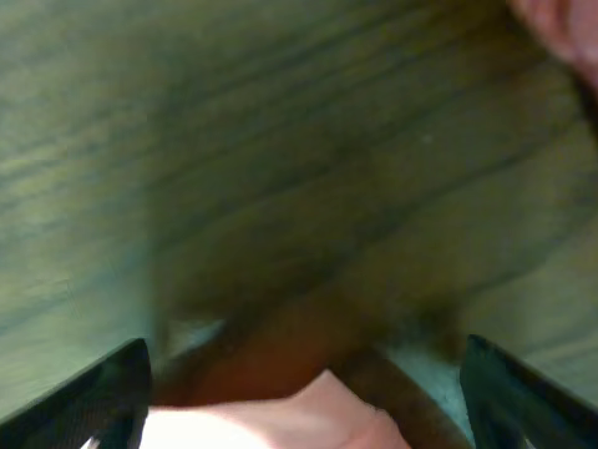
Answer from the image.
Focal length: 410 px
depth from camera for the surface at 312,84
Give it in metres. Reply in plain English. Measured from the camera, the surface at 312,84 is 0.092 m away.
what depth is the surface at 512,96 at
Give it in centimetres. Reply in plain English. The range from the camera to the surface at 512,96 is 9.0 cm.
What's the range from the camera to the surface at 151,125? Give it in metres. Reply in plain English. The surface at 151,125 has a depth from the camera of 0.096 m.
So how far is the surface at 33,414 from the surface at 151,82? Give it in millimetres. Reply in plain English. Measured point to point, the surface at 33,414 and the surface at 151,82 are 71 mm apart.
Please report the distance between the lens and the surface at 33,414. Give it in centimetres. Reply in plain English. The distance from the camera to the surface at 33,414 is 6.2 cm.
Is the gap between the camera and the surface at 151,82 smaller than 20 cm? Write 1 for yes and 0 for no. 1
